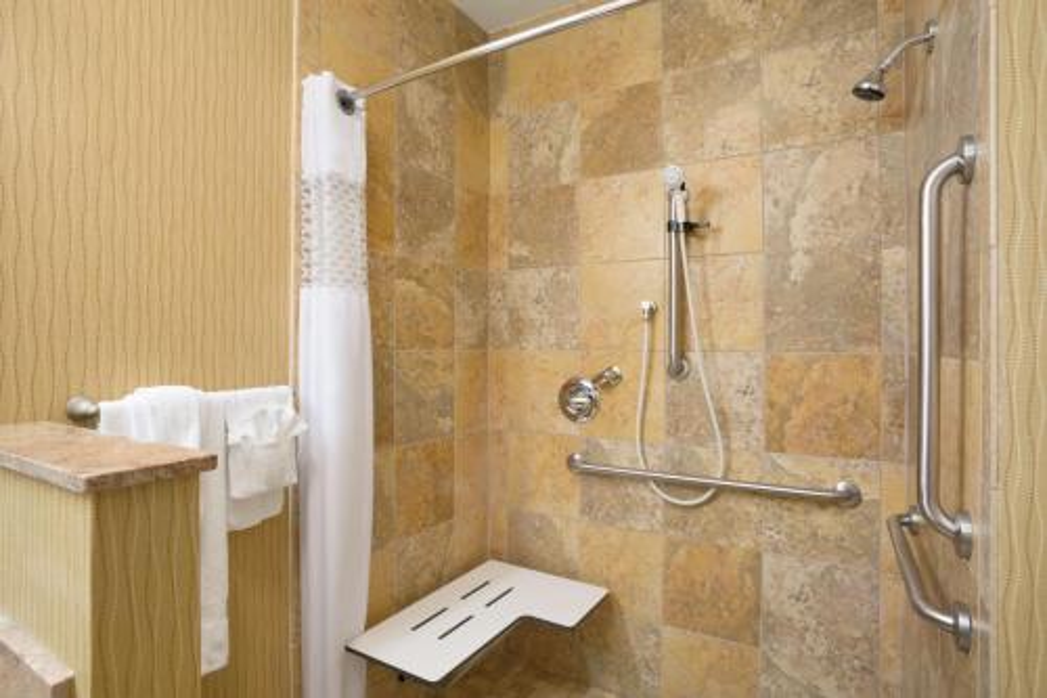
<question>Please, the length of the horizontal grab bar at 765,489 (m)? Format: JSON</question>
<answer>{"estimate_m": 0.77}</answer>
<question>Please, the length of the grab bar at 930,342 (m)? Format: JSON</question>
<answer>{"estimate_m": 0.69}</answer>
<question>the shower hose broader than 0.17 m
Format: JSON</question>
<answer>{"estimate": true}</answer>
